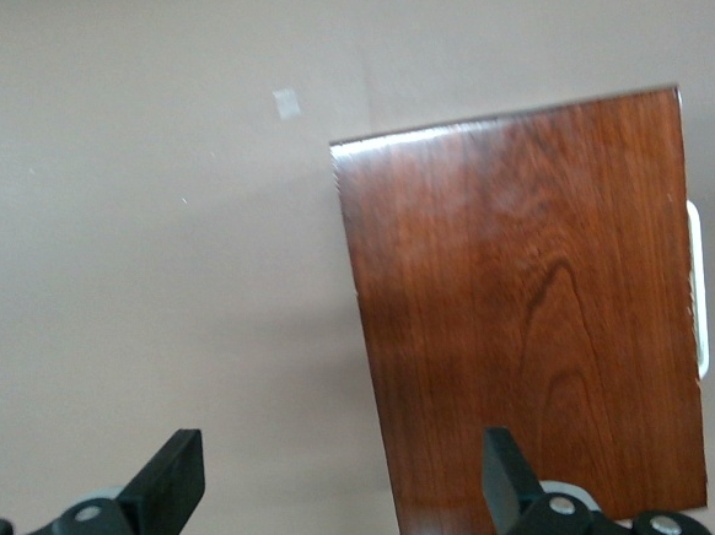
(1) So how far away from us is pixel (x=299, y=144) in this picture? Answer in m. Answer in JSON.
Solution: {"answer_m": 0.554}
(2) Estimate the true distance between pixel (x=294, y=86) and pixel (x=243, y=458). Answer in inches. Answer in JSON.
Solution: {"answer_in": 18.3}
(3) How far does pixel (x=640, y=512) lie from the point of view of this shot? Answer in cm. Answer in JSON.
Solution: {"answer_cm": 38.3}
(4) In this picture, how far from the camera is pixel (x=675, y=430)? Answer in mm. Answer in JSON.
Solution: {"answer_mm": 371}
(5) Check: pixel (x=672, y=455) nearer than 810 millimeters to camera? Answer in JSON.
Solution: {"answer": true}
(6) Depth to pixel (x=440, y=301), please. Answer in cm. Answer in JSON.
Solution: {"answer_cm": 36.2}
